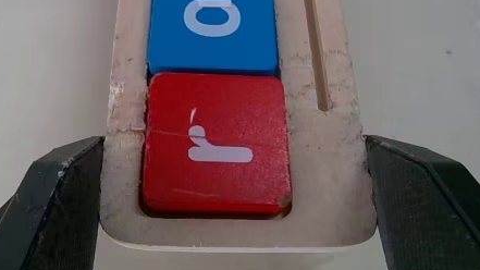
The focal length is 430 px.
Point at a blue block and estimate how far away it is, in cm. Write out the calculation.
Location: (212, 19)
Edges: (152, 22), (275, 23)
Apparent size = √((275 - 152)² + (23 - 22)²) = 123 px
Actual size ≈ 3.1 cm
Distance from the camera = focal length × actual size / apparent size = 430 × 3.1 / 123 = 10.8 cm
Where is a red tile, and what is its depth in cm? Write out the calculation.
Location: (214, 152)
Edges: (146, 142), (286, 146)
Apparent size = √((286 - 146)² + (146 - 142)²) = 140 px
Actual size ≈ 3.1 cm
Distance from the camera = focal length × actual size / apparent size = 430 × 3.1 / 140 = 9.5 cm
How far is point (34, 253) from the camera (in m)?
0.062
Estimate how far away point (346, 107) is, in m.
0.105
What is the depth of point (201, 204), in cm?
9.0
